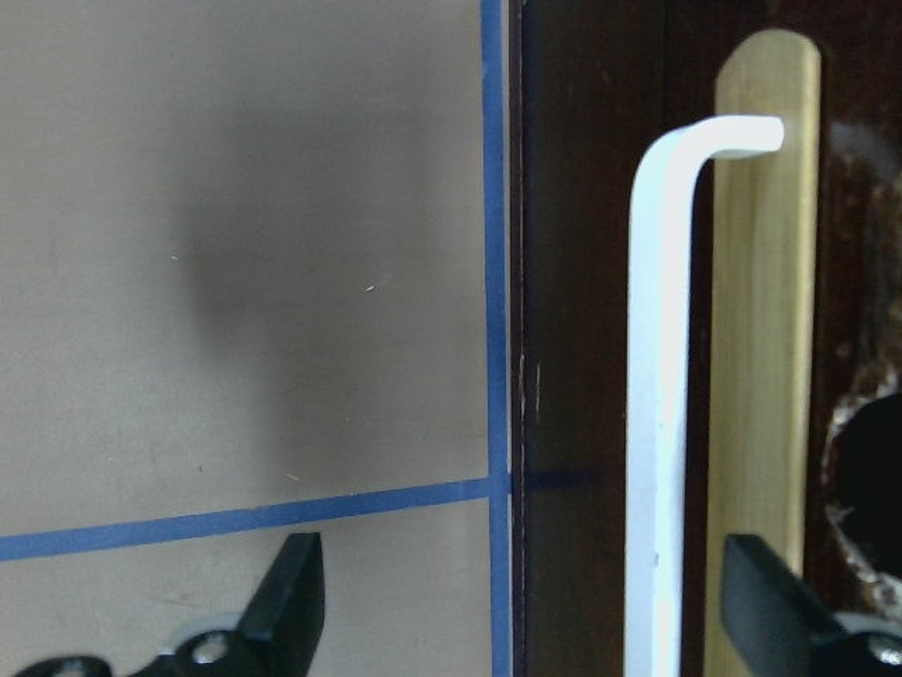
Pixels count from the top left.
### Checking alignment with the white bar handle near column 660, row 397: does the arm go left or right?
Right, judging by the image.

